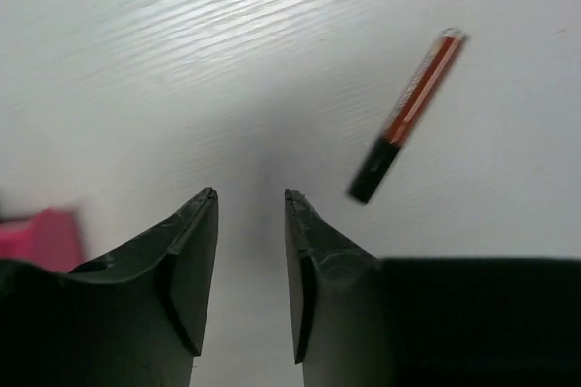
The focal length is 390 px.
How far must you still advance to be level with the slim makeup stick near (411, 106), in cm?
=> Roughly 7.3 centimetres.
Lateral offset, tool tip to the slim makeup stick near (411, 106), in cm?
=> 8.5 centimetres to the right, more or less.
